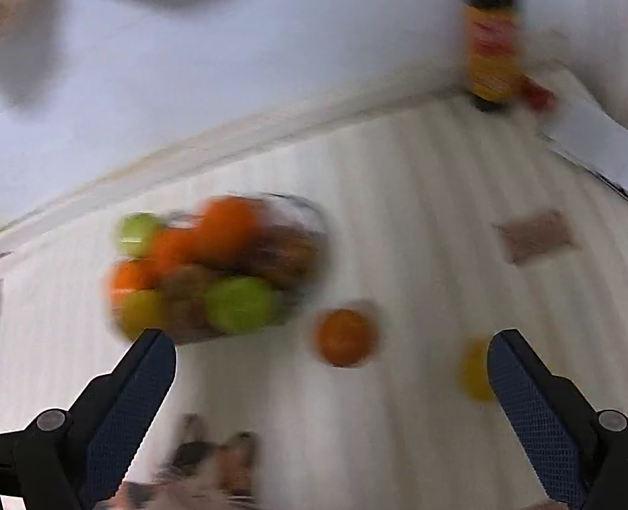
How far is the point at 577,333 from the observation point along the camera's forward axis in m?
0.336

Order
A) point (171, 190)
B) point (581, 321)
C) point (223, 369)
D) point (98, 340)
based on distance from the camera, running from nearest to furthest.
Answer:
point (581, 321) < point (223, 369) < point (98, 340) < point (171, 190)

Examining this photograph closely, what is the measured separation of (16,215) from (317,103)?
0.528 m

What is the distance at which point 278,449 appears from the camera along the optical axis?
0.373 metres

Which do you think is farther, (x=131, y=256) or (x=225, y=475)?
(x=131, y=256)

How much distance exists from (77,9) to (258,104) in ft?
0.817

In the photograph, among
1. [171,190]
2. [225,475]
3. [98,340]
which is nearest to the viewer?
[225,475]

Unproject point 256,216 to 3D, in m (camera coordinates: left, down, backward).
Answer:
(0.060, -0.040, -0.438)

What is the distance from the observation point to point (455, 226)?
42.2 cm

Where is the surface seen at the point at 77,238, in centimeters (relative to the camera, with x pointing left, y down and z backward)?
(37.4, -1.9, -58.5)

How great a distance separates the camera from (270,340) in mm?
426

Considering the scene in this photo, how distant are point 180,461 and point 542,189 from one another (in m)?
0.488

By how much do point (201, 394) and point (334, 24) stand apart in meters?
0.421

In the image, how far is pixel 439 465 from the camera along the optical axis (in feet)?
1.070

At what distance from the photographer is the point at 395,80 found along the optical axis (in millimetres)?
477

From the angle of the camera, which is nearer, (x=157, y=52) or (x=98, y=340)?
(x=157, y=52)

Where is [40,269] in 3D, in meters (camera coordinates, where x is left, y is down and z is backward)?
(0.450, 0.033, -0.584)

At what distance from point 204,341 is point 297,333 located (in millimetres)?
107

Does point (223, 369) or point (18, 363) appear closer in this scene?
point (223, 369)

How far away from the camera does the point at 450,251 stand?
0.412m

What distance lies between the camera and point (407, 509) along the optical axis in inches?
12.41

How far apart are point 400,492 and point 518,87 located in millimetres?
475

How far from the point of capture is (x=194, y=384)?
426 millimetres
